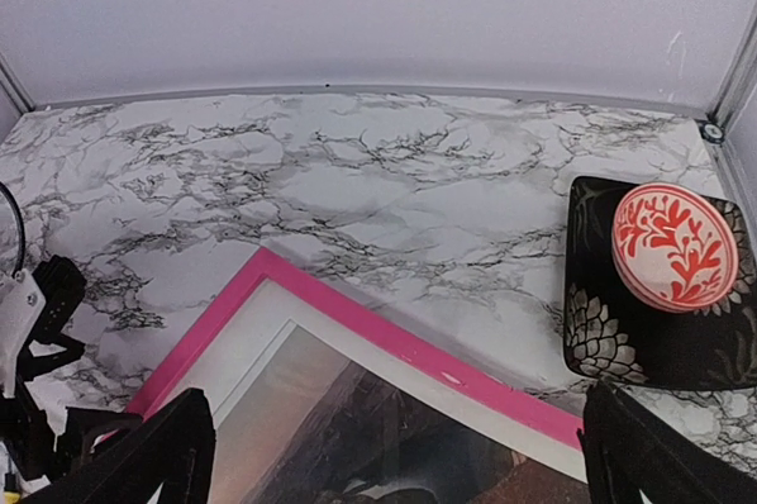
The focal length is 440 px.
> Do you need to move left to be aligned with the red-and-white bowl at (x=674, y=243)?
no
